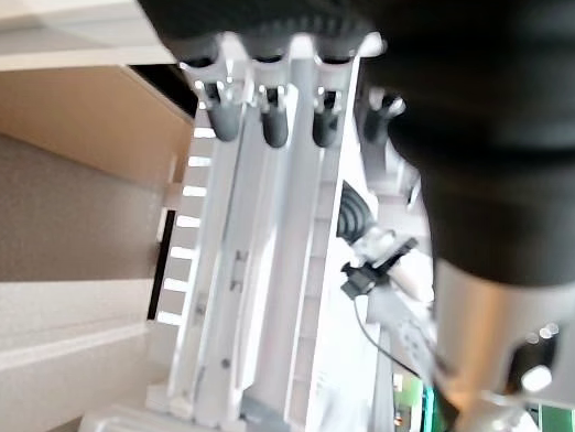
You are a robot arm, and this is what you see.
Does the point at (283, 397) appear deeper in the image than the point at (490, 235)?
Yes
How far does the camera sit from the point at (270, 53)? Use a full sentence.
Relative to the camera, the point at (270, 53) sits at a depth of 0.125 meters.
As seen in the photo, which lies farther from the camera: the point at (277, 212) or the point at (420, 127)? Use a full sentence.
Of the point at (277, 212) and the point at (420, 127), the one sitting further away is the point at (277, 212).
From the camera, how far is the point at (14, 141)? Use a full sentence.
Along the camera's viewing axis, the point at (14, 141) is 0.733 meters out.
